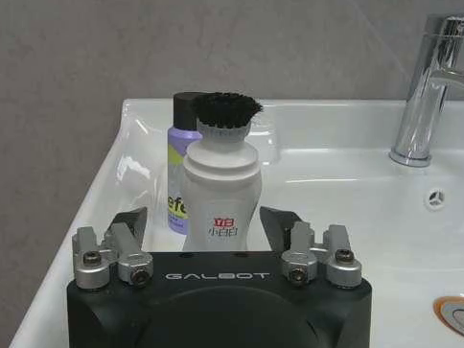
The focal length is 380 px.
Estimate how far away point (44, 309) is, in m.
0.19
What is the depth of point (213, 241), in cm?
19.1
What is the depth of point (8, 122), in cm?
54.9
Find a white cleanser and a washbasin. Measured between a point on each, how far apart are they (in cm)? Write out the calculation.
White cleanser: pixel (220, 184), depth ≈ 17.7 cm
Washbasin: pixel (329, 175), depth ≈ 47.4 cm
Gap across the image ≈ 16.7 cm
Depth gap = 47.4 - 17.7 = 29.7 cm
Total distance = √(gap across the image² + depth gap²) = √(16.7² + 29.7²) = 34.1 cm
